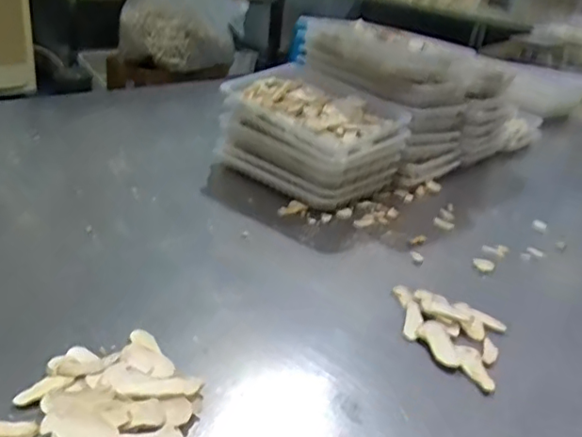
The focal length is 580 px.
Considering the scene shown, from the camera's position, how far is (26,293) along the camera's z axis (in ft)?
1.75

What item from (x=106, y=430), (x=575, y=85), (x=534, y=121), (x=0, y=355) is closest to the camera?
(x=106, y=430)

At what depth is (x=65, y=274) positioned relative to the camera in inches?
22.61

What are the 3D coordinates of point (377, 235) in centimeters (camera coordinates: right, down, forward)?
(10.9, 2.2, 74.3)

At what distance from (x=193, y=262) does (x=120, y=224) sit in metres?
0.12

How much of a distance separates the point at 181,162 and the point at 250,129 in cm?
12.3

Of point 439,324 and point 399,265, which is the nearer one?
point 439,324

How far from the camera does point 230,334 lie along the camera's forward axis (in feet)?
1.68

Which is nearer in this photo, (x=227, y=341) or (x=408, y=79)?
(x=227, y=341)

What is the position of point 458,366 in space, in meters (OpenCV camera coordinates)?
(0.146, 0.130, 0.511)

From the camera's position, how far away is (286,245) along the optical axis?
679 mm

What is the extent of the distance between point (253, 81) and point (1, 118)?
442 mm

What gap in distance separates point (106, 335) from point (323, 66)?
0.57 metres

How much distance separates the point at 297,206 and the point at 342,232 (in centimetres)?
7.6

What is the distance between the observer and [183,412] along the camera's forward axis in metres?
0.41

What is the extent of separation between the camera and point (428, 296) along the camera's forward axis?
0.59 metres

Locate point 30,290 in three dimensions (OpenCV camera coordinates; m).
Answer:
(-0.241, 0.067, 0.541)

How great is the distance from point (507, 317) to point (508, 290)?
4.1 centimetres

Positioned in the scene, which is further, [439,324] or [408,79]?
[408,79]

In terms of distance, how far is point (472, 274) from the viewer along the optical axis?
688mm

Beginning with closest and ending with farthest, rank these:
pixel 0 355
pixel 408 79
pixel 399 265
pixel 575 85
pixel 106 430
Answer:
pixel 106 430 < pixel 0 355 < pixel 399 265 < pixel 408 79 < pixel 575 85

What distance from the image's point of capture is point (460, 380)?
49.7 cm

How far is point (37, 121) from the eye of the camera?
0.96 meters
